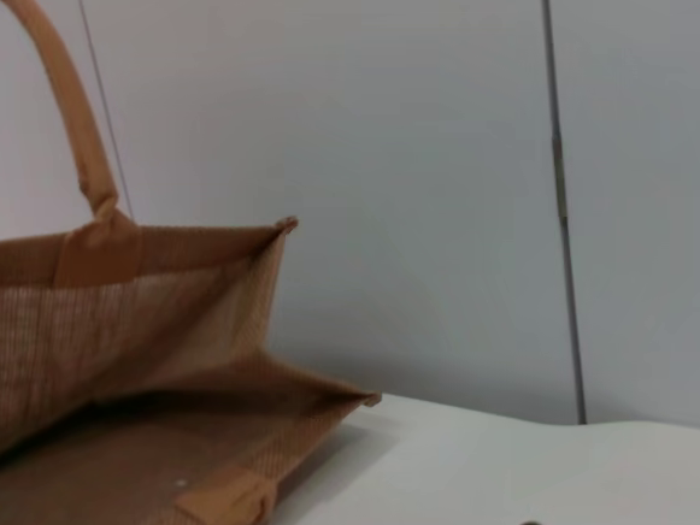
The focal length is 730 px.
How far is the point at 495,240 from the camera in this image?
453mm

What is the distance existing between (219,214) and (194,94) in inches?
3.80

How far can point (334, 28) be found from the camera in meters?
0.466

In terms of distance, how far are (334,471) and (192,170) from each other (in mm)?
288

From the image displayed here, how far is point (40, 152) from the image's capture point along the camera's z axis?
2.364ft

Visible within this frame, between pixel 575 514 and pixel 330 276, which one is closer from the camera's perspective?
pixel 575 514

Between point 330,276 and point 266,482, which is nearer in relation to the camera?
point 266,482

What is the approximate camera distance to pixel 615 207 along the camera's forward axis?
0.402 m

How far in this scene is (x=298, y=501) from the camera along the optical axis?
0.400m

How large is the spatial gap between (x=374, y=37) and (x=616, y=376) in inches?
9.99

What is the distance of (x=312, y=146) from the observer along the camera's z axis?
514 millimetres

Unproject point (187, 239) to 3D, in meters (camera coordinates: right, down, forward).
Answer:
(-0.091, -0.013, 0.412)

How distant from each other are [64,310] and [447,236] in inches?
9.16

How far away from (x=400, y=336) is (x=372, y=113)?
161 millimetres

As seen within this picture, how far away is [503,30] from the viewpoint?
0.396 m

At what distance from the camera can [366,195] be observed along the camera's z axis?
0.500 meters

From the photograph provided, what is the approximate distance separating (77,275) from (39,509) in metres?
0.135

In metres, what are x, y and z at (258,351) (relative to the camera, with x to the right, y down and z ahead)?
(-0.053, 0.051, 0.422)

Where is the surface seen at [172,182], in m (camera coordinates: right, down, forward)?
(-0.148, -0.067, 0.617)

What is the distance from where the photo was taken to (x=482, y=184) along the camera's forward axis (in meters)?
0.443
